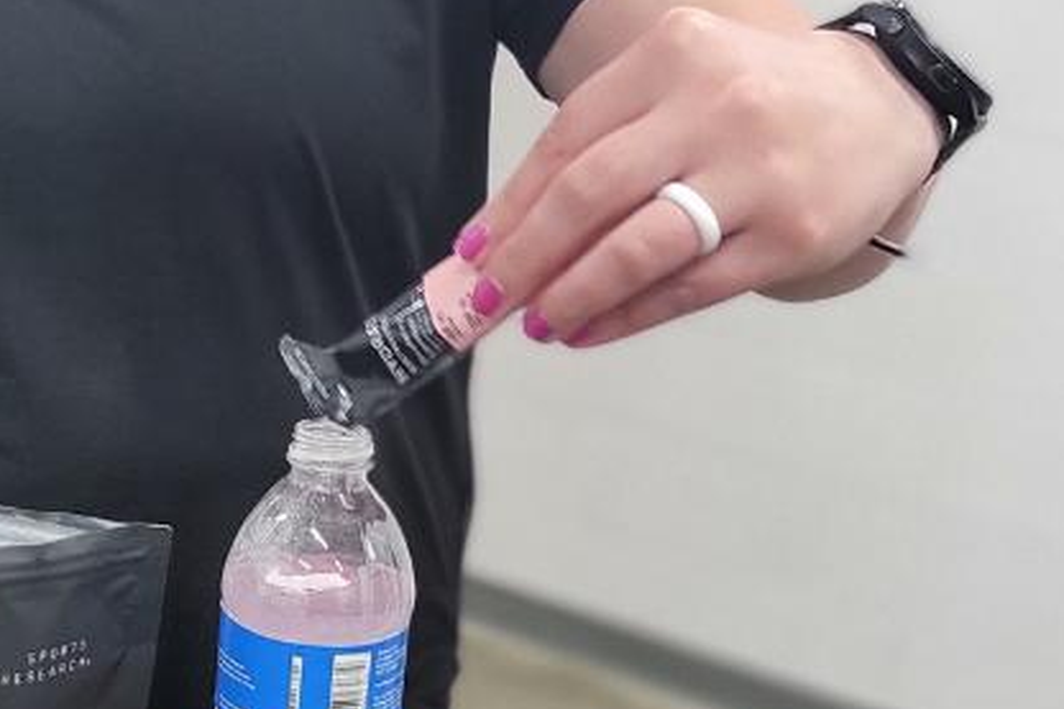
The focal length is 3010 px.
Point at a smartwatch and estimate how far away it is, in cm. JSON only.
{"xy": [924, 70], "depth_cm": 104.2}
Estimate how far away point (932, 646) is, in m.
2.584
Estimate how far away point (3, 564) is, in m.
0.992
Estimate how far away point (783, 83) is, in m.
0.996
